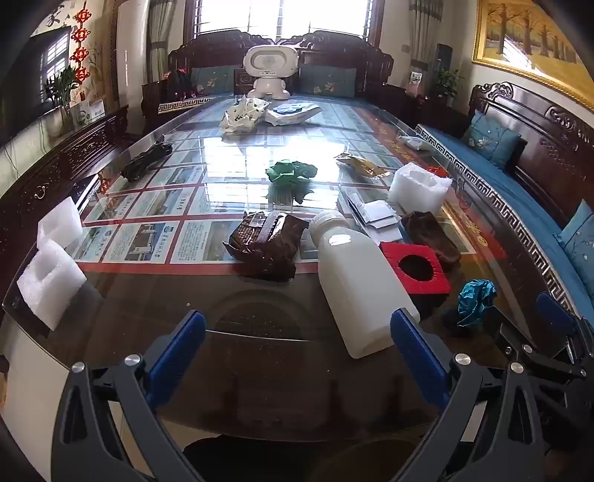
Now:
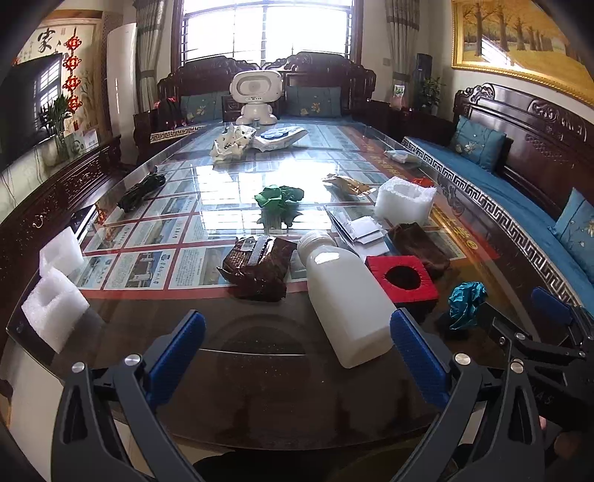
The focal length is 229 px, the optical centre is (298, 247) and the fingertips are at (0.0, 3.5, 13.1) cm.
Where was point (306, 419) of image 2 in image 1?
[305, 408]
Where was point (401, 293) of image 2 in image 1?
[414, 283]
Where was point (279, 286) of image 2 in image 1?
[288, 266]
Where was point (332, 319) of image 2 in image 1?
[343, 304]
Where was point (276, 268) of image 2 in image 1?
[286, 247]
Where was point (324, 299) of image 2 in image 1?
[336, 283]
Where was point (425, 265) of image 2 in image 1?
[437, 257]
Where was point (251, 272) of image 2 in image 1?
[260, 250]
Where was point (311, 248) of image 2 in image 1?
[324, 228]
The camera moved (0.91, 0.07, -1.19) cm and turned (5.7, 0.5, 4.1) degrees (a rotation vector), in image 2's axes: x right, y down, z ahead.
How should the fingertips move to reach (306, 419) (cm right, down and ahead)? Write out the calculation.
Same point in image 1: (305, 408)
Lens distortion: too large to triangulate
Depth ≈ 13.5 cm
Right of the camera ≈ 0.6 cm
Down from the camera ≈ 12.8 cm
Offset = (right, down, depth) - fingertips = (0.6, 12.8, 13.5) - (0.0, 3.5, 13.1) = (0.6, 9.3, 0.4) cm
Would closing now pinch that exact spot? no
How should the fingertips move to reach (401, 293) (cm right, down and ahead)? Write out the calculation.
Same point in image 1: (414, 283)
Lens distortion: too large to triangulate
Depth ≈ 19.5 cm
Right of the camera ≈ 9.6 cm
Down from the camera ≈ 4.2 cm
Offset = (right, down, depth) - fingertips = (9.6, 4.2, 19.5) - (0.0, 3.5, 13.1) = (9.6, 0.7, 6.4) cm
Would closing now pinch that exact spot? no
